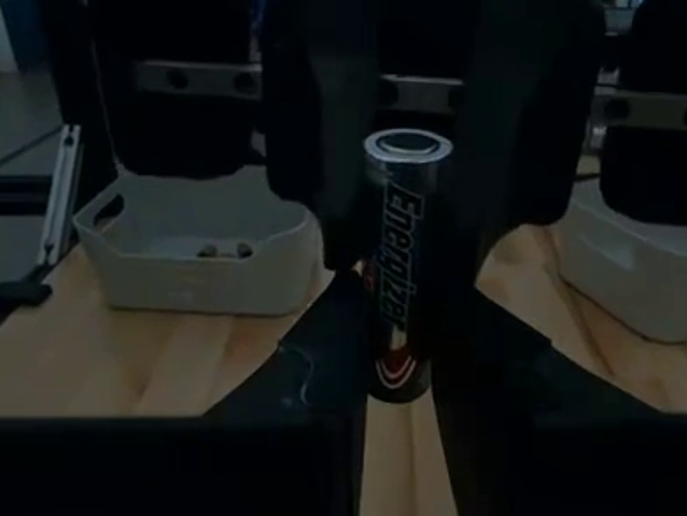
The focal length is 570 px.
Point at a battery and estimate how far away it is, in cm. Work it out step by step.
Position in the image: (408, 152)
Endpoints: (408, 129), (408, 400)
Size in pixels = 400 − 129 = 271 px
Actual size ≈ 4.6 cm
Distance = focal length × actual size ÷ size in pixels = 570 × 4.6 ÷ 271 = 9.7 cm
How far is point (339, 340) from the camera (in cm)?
7.5
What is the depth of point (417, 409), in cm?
37.9
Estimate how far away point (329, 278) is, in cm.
52.9
